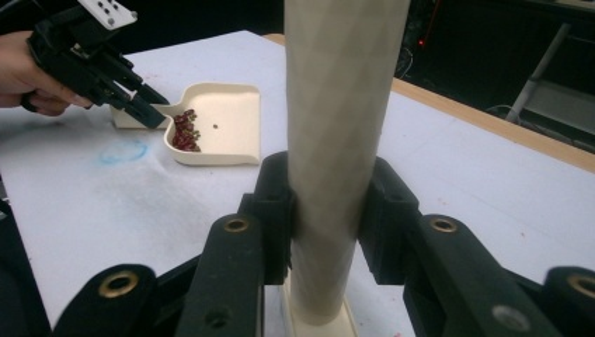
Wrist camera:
What's the distance from my viewpoint to the spot at (18, 145)? -> 34.0 centimetres
How far is the spot at (275, 127) beyond the spot at (515, 238) as seen from the camera? -> 12.4 centimetres
How far into the scene is the spot at (18, 219), counting from the camera? -> 26.3 centimetres
I'm checking: the brush handle seen at (337, 106) further than 10 centimetres from the camera? Answer yes or no. -> No
